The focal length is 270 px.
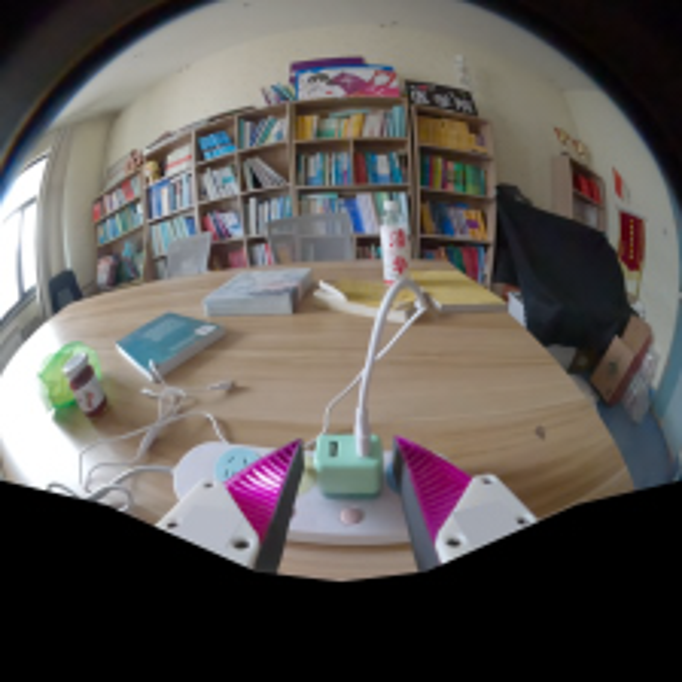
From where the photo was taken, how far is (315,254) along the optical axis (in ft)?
4.472

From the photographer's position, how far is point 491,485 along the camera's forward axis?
8.5 centimetres

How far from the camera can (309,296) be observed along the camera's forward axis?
60.2cm

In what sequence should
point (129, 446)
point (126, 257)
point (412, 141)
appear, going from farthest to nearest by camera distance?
point (126, 257) > point (412, 141) > point (129, 446)

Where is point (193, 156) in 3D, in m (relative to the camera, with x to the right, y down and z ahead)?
(-1.129, -1.398, 1.398)

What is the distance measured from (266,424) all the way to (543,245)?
201.8cm

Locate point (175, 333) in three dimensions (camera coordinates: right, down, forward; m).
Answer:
(-0.316, -0.014, 0.433)

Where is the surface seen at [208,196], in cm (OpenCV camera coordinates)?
(-100.0, -108.3, 159.7)

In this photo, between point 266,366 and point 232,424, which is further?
point 266,366

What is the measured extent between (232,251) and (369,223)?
1037 mm

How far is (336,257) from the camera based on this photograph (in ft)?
4.544

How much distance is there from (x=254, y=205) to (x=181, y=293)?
119.9 centimetres

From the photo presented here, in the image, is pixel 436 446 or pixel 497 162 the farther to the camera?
pixel 497 162

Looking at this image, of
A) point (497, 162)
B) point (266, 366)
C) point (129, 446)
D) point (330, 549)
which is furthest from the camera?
point (497, 162)

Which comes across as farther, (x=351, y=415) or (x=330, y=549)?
(x=351, y=415)

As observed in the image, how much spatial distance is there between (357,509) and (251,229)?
1.918m

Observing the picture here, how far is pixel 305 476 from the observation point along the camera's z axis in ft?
0.588

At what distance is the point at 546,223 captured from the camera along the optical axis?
1.398 meters

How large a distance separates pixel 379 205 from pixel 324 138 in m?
0.613

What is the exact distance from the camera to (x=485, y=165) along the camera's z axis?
1435 mm

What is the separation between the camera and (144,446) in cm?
21.5

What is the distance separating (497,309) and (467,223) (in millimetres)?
1508

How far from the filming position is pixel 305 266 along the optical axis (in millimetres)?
884
